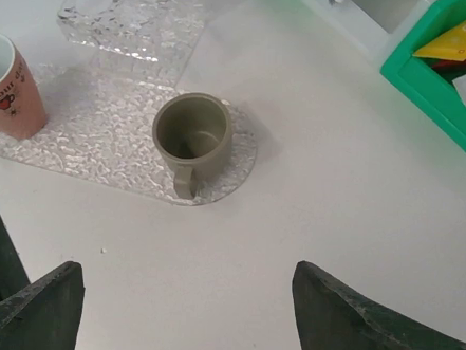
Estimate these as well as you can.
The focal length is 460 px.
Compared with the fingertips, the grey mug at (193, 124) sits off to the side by 3 mm to the right.
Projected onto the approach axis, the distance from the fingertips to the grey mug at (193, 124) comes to 242 mm.
